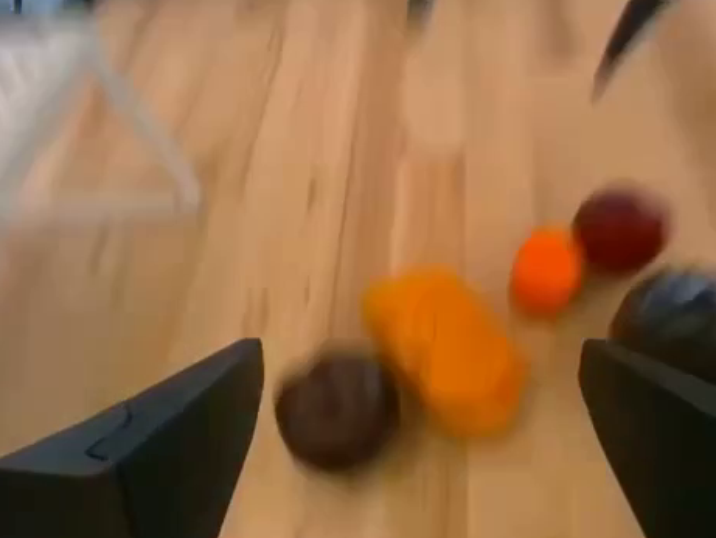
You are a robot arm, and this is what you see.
Give me the range from the camera to the surface at column 466, row 305.
roughly 22.3 cm

Report the depth value at the surface at column 505, row 174.
roughly 31.6 cm

With the surface at column 580, row 92 as zero, what's the depth of the surface at column 86, row 123?
roughly 11.0 cm

How far from the camera would you say the surface at column 356, row 100 is?
roughly 38.6 cm

Can you tell me whether the surface at column 145, row 70 or the surface at column 8, row 73 is closer to the camera?
the surface at column 8, row 73

